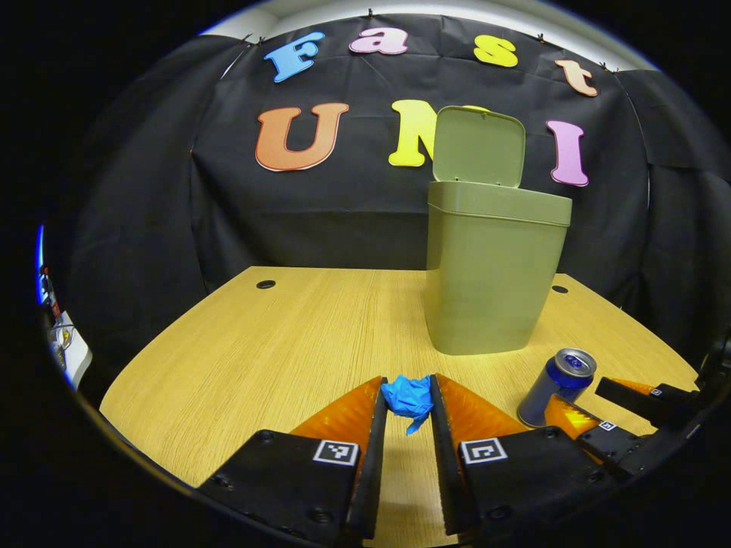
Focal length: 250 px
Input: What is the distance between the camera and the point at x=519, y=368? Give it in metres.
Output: 0.290
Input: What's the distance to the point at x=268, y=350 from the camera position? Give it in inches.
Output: 14.6
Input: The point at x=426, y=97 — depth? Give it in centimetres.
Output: 63.1
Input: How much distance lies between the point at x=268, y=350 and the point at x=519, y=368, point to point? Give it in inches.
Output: 16.0
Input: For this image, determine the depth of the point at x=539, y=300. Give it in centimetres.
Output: 29.5
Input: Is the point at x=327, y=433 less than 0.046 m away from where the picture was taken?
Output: no
